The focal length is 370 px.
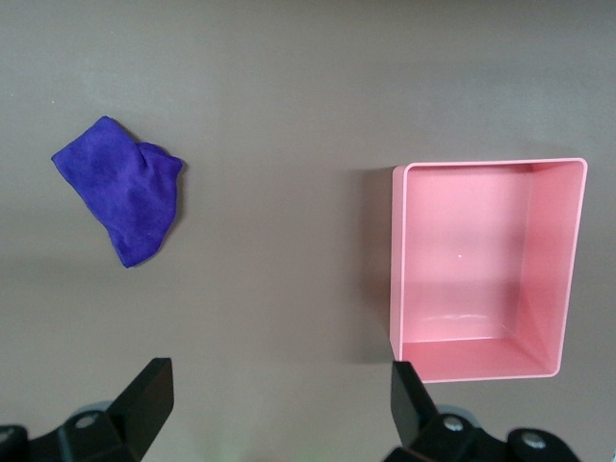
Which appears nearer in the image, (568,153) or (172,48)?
(172,48)

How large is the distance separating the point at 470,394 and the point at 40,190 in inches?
31.47

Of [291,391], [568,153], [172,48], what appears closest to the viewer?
[172,48]

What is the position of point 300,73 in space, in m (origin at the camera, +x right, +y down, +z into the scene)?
(-0.014, -0.232, 0.541)

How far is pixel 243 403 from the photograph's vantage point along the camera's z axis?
0.67m

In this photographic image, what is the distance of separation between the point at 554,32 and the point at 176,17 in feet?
1.78

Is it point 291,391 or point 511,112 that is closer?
point 511,112

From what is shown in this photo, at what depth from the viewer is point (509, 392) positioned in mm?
672

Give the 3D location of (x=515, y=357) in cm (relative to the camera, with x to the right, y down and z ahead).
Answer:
(33.0, 20.1, 59.4)

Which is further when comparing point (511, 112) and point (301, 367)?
point (301, 367)

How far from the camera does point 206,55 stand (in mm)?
532

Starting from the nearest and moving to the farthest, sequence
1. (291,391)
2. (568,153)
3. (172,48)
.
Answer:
(172,48), (568,153), (291,391)

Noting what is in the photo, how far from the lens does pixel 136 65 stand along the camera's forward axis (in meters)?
0.53

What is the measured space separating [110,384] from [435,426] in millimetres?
703

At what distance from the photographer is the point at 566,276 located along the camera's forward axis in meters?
0.53

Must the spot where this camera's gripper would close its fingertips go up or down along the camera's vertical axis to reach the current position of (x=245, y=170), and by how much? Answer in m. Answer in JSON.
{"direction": "up", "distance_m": 0.154}

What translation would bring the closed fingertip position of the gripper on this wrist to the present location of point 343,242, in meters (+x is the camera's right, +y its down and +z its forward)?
(0.063, -0.044, 0.436)

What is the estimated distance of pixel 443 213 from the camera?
59.1 centimetres

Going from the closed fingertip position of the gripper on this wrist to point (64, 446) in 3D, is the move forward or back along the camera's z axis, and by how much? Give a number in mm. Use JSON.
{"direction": "back", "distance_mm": 67}

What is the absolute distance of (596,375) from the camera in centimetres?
66.9

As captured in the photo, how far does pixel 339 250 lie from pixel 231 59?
33.0 cm

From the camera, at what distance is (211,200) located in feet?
1.91

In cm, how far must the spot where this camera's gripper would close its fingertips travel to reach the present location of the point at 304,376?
52.8

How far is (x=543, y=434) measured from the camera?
0.316 ft

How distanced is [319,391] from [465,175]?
0.44 meters

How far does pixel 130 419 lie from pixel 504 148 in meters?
0.61

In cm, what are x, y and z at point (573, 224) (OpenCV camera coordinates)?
(36.4, -1.1, 51.1)
